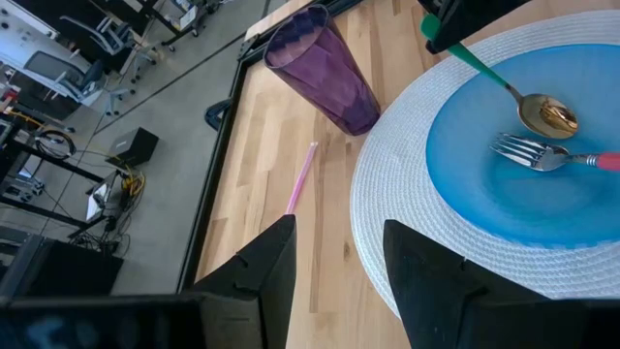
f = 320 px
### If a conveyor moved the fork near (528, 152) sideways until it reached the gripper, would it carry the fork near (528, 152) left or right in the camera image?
left

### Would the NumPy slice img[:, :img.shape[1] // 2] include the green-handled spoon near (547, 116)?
no

